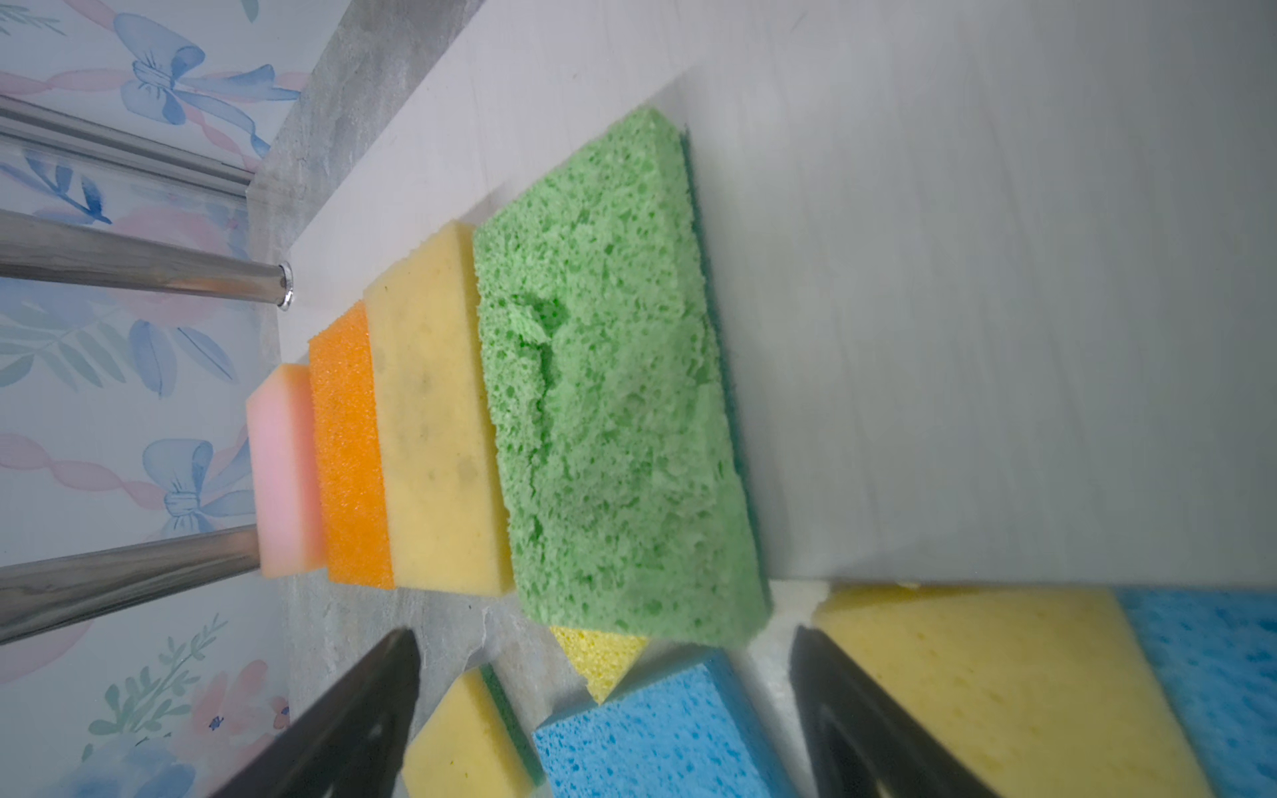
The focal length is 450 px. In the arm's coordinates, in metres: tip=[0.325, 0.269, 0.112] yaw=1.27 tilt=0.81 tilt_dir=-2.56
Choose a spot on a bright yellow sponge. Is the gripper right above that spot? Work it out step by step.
Bright yellow sponge: at (600, 652)
Going straight down, the gripper lands at: (660, 623)
Gap right in the image ≈ -0.075 m
Gap up in the image ≈ -0.056 m
Image right, in the arm's axes = (cos(yaw), sin(yaw)) = (cos(1.27), sin(1.27)) = (0.296, 0.955)
Image up, in the arm's axes = (-sin(yaw), cos(yaw)) = (-0.955, 0.296)
Move = gap right × image right + gap up × image up = -0.075 × (0.296, 0.955) + (-0.056) × (-0.955, 0.296) = (0.031, -0.088) m
Goal = tip + move = (0.325, 0.269) + (0.031, -0.088) = (0.356, 0.181) m
Distance to move = √(0.031² + (-0.088)²) = 0.093 m
Lined up (within 0.02 m)? 0.093 ≥ 0.02, so no
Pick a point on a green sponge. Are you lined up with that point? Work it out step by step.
Green sponge: at (632, 538)
Going straight down, the gripper lands at: (660, 623)
Gap right in the image ≈ -0.008 m
Gap up in the image ≈ 0.019 m
Image right, in the arm's axes = (cos(yaw), sin(yaw)) = (cos(1.27), sin(1.27)) = (0.296, 0.955)
Image up, in the arm's axes = (-sin(yaw), cos(yaw)) = (-0.955, 0.296)
Move = gap right × image right + gap up × image up = -0.008 × (0.296, 0.955) + 0.019 × (-0.955, 0.296) = (-0.021, -0.002) m
Goal = tip + move = (0.325, 0.269) + (-0.021, -0.002) = (0.304, 0.267) m
Distance to move = √((-0.021)² + (-0.002)²) = 0.021 m
Lined up (within 0.02 m)? 0.021 ≥ 0.02, so no
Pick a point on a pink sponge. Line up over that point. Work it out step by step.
Pink sponge: at (281, 413)
Going straight down, the gripper lands at: (660, 623)
Gap right in the image ≈ -0.225 m
Gap up in the image ≈ 0.046 m
Image right, in the arm's axes = (cos(yaw), sin(yaw)) = (cos(1.27), sin(1.27)) = (0.296, 0.955)
Image up, in the arm's axes = (-sin(yaw), cos(yaw)) = (-0.955, 0.296)
Move = gap right × image right + gap up × image up = -0.225 × (0.296, 0.955) + 0.046 × (-0.955, 0.296) = (-0.111, -0.201) m
Goal = tip + move = (0.325, 0.269) + (-0.111, -0.201) = (0.214, 0.068) m
Distance to move = √((-0.111)² + (-0.201)²) = 0.230 m
Lined up before the move (within 0.02 m)? 0.230 ≥ 0.02, so no
